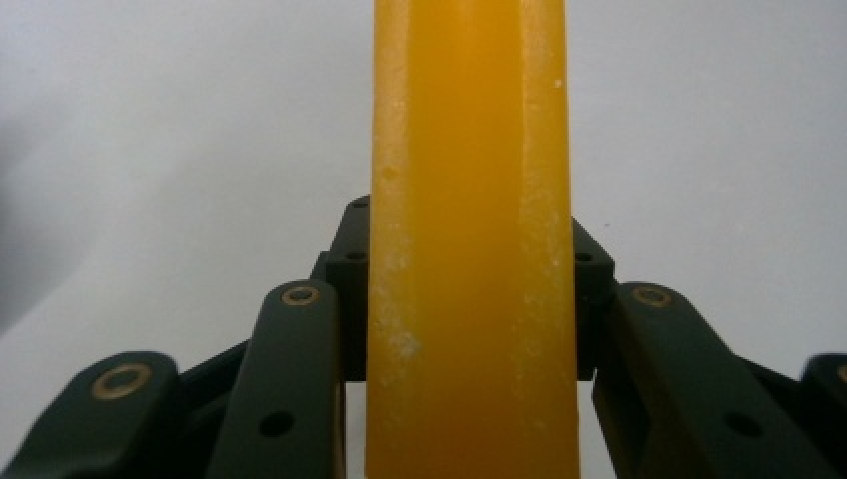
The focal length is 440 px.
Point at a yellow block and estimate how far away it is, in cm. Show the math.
Pixel: (472, 330)
Endpoints: (372, 239), (570, 239)
Span in the image = 570 - 372 = 198 px
Real span ≈ 3.3 cm
Distance from the camera = focal length · real span / span in the image = 440 · 3.3 / 198 = 7.3 cm
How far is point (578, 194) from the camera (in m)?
0.181
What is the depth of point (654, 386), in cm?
6.0
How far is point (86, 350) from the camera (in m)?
0.158
